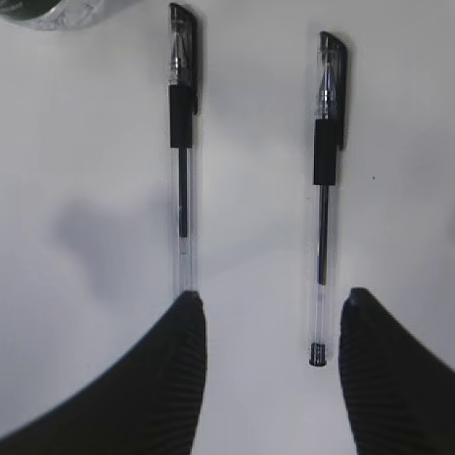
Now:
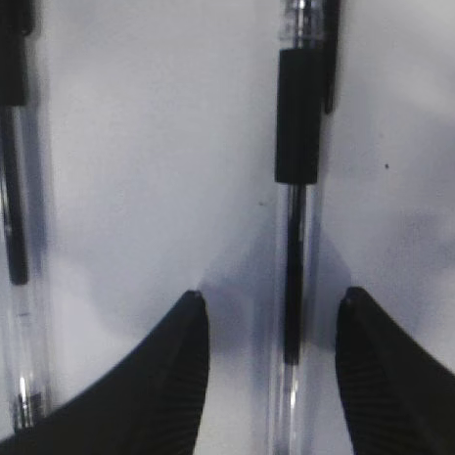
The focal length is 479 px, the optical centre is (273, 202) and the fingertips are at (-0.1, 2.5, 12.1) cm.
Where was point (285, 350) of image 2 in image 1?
[318, 275]
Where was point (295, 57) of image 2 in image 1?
[323, 123]
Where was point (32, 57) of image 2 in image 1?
[196, 124]
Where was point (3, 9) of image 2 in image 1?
[186, 102]
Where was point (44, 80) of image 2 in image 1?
[201, 136]
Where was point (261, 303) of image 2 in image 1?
[306, 250]
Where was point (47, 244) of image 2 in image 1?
[197, 218]
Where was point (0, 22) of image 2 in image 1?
[184, 108]
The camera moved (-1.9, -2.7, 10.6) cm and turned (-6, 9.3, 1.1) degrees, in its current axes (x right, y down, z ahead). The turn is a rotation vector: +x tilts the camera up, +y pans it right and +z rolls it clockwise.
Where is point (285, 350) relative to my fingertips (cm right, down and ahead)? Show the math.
Same point in image 1: (318, 275)
Lens distortion: small
Without the rotation = (318, 275) rotated by (6, -9.3, -1.1) degrees = (241, 224)
Parallax in y = 224 − 350 = -126 px
Pixels from centre = 224 − 202 = 22 px
Depth = (focal length × move down − pixels from centre × move ahead) ÷ parallax = (479 × (-2.7) − 22 × 10.6) ÷ (-126) = (-1293.3 − 233.2) ÷ (-126) = -1526.5 ÷ (-126) = 12.1 cm
Right of the camera = (x − centre x) × depth ÷ focal length = (285 − 273) × 12.1 ÷ 479 = 0.3 cm
Down from the camera = (y − centre y) × depth ÷ focal length = (350 − 202) × 12.1 ÷ 479 = 3.7 cm
From the fingertips = (right, down, depth) − fingertips = (0.3, 3.7, 12.1) − (-0.1, 2.5, 12.1) = (0.4, 1.2, 0.0) cm
Is that point where the fingertips would close? maybe
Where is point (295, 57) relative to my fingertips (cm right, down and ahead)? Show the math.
Same point in image 1: (323, 123)
Lens distortion: small
Without the rotation = (323, 123) rotated by (6, -9.3, -1.1) degrees = (243, 70)
Parallax in x = 243 − 295 = -52 px
Pixels from centre = 243 − 273 = -30 px
Depth = (focal length × move right − pixels from centre × move ahead) ÷ parallax = (479 × (-1.9) − (-30) × 10.6) ÷ (-52) = (-910.1 − (-318)) ÷ (-52) = -592.1 ÷ (-52) = 11.4 cm
Right of the camera = (x − centre x) × depth ÷ focal length = (295 − 273) × 11.4 ÷ 479 = 0.5 cm
Down from the camera = (y − centre y) × depth ÷ focal length = (57 − 202) × 11.4 ÷ 479 = -3.5 cm
From the fingertips = (right, down, depth) − fingertips = (0.5, -3.5, 11.4) − (-0.1, 2.5, 12.1) = (0.6, -6.0, -0.7) cm
Is that point where the fingertips would close? no
